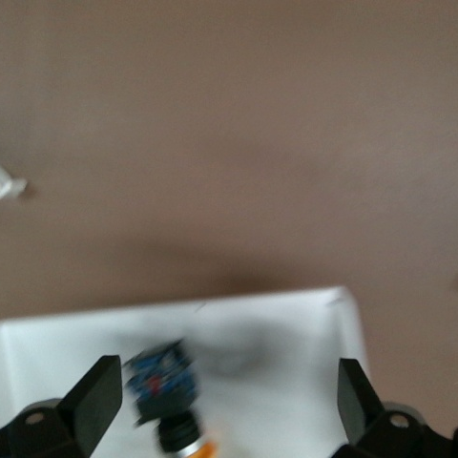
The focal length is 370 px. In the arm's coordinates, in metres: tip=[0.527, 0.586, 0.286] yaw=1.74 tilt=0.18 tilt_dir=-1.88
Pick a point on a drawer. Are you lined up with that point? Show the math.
Drawer: pixel (264, 324)
Spot straight below the gripper: (263, 308)
Gap right in the picture ≈ 0.001 m
Gap up in the picture ≈ -0.012 m
Picture right, in the arm's axes = (cos(yaw), sin(yaw)) = (cos(1.74), sin(1.74)) = (-0.168, 0.986)
Picture up, in the arm's axes = (-sin(yaw), cos(yaw)) = (-0.986, -0.168)
Move = gap right * picture right + gap up * picture up = 0.001 * (-0.168, 0.986) + (-0.012) * (-0.986, -0.168) = (0.012, 0.003) m
Target = tip + move = (0.527, 0.586) + (0.012, 0.003) = (0.539, 0.589) m
Length of the move = sqrt(0.012^2 + 0.003^2) = 0.012 m
Lined up (within 0.02 m)? 0.012 < 0.02, so yes
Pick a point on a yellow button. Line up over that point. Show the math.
Yellow button: pixel (171, 396)
Spot straight below the gripper: (263, 308)
Gap right in the picture ≈ -0.058 m
Gap up in the picture ≈ -0.053 m
Picture right, in the arm's axes = (cos(yaw), sin(yaw)) = (cos(1.74), sin(1.74)) = (-0.168, 0.986)
Picture up, in the arm's axes = (-sin(yaw), cos(yaw)) = (-0.986, -0.168)
Move = gap right * picture right + gap up * picture up = -0.058 * (-0.168, 0.986) + (-0.053) * (-0.986, -0.168) = (0.062, -0.048) m
Target = tip + move = (0.527, 0.586) + (0.062, -0.048) = (0.589, 0.538) m
Length of the move = sqrt(0.062^2 + (-0.048)^2) = 0.078 m
Lined up already (within 0.02 m)? 0.078 >= 0.02, so no
